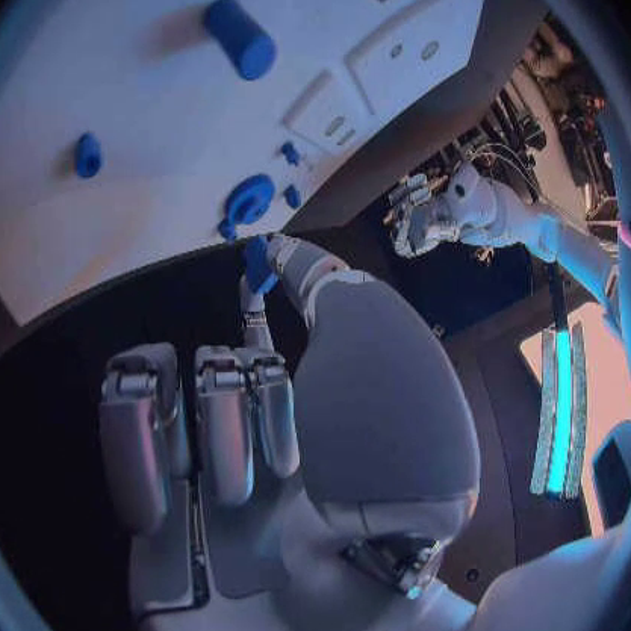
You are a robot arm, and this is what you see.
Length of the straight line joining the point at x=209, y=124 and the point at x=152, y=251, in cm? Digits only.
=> 12.8
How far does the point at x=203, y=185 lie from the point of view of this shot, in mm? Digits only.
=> 146
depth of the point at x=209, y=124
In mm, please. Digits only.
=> 97
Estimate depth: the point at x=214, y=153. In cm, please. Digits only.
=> 12.3
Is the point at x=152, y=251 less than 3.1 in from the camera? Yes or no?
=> No.
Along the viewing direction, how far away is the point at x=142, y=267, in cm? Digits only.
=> 16.8
